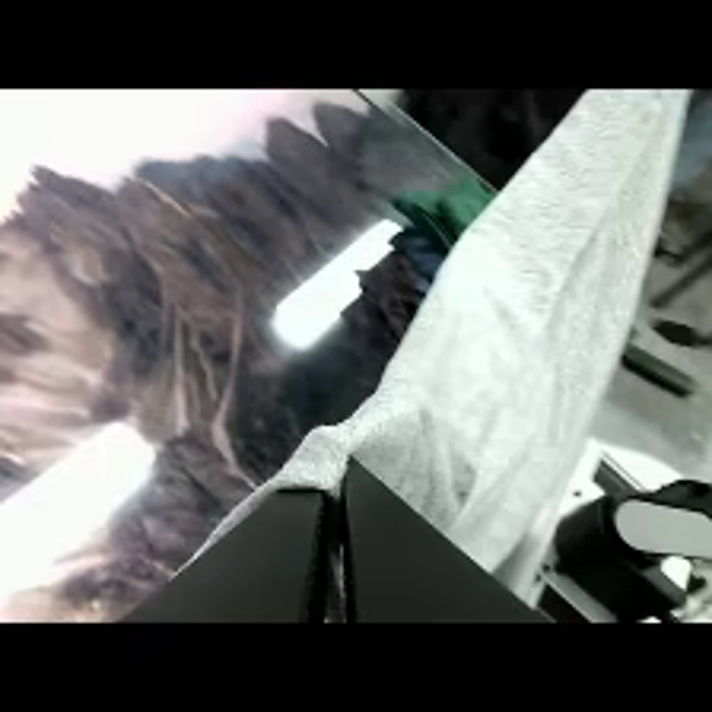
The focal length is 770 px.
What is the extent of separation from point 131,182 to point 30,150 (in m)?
0.108

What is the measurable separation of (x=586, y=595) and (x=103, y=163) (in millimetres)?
704

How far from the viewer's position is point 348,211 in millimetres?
996

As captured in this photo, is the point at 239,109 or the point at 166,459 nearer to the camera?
the point at 166,459

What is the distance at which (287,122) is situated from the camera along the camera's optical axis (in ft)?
3.408

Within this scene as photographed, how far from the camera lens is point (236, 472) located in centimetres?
71.5

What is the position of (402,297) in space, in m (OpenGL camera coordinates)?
(0.088, 0.089, -0.958)

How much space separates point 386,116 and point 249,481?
2.227 feet

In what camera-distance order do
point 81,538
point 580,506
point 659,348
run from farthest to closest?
point 659,348 > point 580,506 > point 81,538

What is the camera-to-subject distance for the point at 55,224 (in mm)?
766

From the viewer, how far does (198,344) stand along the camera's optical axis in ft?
2.520

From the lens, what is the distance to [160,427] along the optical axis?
704 mm

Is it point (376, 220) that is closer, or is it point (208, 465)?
point (208, 465)

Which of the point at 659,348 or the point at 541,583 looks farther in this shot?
the point at 659,348

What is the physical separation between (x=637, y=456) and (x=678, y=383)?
22.2 cm

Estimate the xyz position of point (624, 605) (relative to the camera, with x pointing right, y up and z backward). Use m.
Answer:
(0.309, -0.251, -0.804)

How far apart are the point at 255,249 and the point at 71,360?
271mm

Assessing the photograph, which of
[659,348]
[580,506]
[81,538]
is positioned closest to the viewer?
[81,538]

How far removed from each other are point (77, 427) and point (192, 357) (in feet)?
0.454

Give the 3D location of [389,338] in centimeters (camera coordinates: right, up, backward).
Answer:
(6.8, 3.5, -90.9)

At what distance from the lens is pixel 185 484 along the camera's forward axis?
2.244ft

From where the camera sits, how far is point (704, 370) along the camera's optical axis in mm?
1205

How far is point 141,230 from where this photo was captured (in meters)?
0.814
